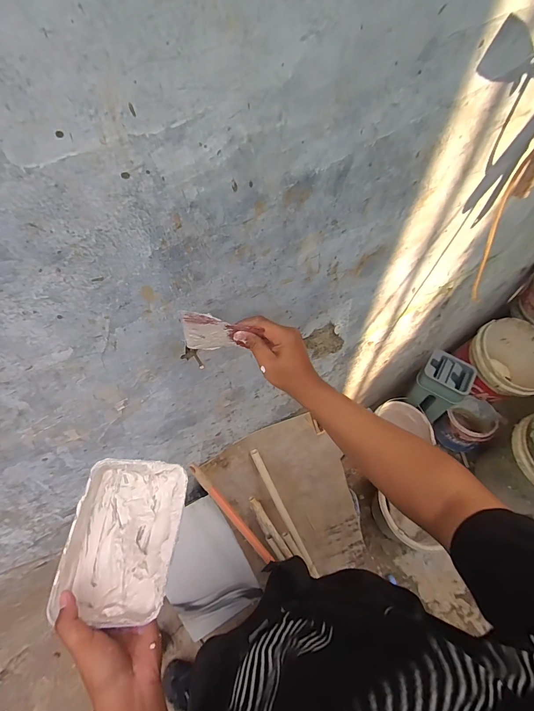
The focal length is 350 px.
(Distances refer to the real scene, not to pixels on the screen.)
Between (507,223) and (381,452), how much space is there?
100.3cm

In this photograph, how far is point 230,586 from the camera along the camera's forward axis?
1.200m

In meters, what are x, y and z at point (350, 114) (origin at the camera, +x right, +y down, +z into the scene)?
(0.095, -0.272, 0.390)

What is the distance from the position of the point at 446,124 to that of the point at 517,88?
0.490 feet

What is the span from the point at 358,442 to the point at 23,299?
405 millimetres

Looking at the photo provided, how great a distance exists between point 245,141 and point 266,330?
211 mm

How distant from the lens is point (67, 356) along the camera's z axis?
16.25 inches

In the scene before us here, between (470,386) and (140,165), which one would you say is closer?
(140,165)

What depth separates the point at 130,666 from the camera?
0.355m

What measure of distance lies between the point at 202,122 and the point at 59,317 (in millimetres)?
241

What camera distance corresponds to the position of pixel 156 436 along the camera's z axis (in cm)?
68.1

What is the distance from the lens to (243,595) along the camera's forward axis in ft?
3.977

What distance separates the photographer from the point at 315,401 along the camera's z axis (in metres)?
0.460

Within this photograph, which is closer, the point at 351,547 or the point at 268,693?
the point at 268,693

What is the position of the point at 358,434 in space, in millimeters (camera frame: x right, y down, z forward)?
(118, 102, 444)

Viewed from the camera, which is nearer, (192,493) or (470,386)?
(192,493)

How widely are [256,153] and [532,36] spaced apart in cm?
46.0

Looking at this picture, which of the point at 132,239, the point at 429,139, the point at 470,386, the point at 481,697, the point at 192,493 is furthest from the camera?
the point at 470,386

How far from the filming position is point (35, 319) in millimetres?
355

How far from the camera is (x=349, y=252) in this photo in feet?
1.961

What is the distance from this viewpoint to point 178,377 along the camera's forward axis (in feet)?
1.906

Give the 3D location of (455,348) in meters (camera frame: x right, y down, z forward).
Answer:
(0.985, -0.036, 1.806)

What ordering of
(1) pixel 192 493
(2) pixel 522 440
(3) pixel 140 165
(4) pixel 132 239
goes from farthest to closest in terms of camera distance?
(2) pixel 522 440, (1) pixel 192 493, (4) pixel 132 239, (3) pixel 140 165
